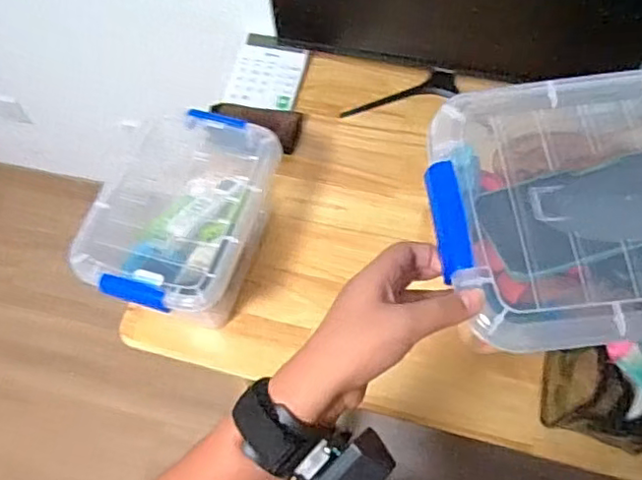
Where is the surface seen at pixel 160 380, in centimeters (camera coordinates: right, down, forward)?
(-48.3, 42.1, 181.7)

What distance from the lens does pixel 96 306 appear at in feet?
5.869

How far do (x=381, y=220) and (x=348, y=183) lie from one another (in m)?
0.088

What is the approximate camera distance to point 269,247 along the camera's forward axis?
91.3 centimetres

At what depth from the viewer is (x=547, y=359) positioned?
773mm

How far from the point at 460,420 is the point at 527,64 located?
54.6cm

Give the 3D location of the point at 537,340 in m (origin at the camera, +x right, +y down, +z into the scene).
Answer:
(0.151, 0.071, 0.425)

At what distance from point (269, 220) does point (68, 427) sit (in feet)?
4.180

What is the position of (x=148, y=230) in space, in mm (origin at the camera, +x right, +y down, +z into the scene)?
(-240, -13, 842)

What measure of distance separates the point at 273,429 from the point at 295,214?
61.7 cm

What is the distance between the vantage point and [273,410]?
357 mm

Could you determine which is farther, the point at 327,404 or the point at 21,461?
the point at 21,461

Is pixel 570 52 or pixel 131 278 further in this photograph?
pixel 570 52

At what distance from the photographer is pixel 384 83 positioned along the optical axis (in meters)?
1.057

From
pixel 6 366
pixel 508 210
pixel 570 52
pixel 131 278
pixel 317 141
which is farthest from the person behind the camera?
pixel 6 366

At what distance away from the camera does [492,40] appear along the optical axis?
3.119 feet

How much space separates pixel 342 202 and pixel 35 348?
1.286m

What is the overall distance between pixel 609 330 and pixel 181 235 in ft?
1.950

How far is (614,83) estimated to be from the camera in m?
0.466

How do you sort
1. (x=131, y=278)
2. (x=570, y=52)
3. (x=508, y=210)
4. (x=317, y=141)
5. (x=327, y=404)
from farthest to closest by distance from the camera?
(x=317, y=141), (x=570, y=52), (x=131, y=278), (x=508, y=210), (x=327, y=404)

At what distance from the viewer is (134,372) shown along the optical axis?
1.811m

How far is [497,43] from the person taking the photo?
947mm
